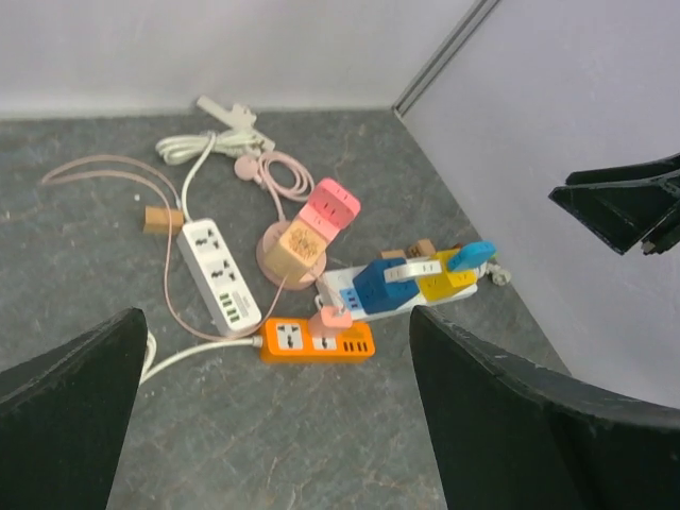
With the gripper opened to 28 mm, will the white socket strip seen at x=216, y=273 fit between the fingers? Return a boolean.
False
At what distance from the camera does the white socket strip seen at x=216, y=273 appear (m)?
Roughly 0.586 m from the viewpoint.
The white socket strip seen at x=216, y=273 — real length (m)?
Estimated 0.160 m.
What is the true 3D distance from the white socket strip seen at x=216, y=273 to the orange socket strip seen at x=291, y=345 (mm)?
Best guess: 132 mm.
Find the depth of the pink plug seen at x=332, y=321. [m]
0.569 m, roughly.
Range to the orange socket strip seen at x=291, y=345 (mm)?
578 mm or so.
